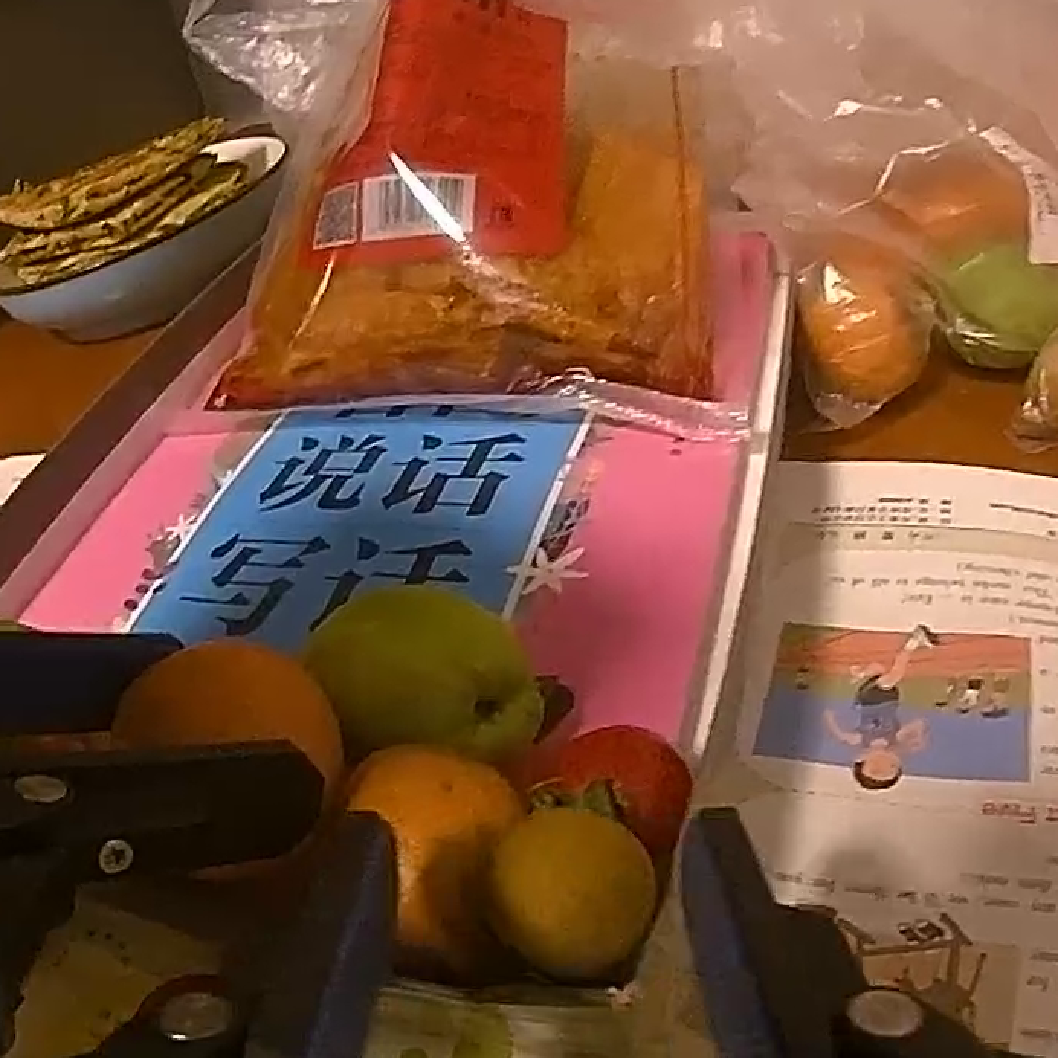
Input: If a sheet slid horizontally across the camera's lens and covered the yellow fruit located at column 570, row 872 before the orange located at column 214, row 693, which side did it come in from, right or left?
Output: right
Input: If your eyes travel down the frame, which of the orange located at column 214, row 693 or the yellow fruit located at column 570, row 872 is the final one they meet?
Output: the yellow fruit
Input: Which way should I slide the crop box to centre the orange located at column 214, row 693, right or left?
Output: left
